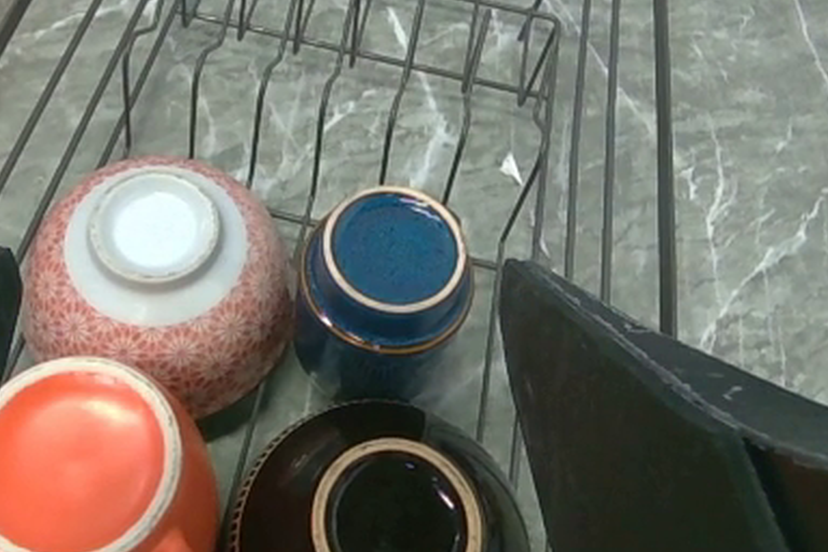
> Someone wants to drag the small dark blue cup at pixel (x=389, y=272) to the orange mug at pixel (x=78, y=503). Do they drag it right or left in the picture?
left
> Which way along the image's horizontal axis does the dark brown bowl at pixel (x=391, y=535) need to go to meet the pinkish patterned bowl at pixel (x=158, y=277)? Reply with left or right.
left
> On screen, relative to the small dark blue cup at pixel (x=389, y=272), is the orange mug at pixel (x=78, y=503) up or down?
down
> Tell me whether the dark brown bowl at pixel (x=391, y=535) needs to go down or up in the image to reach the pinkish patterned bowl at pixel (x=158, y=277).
up
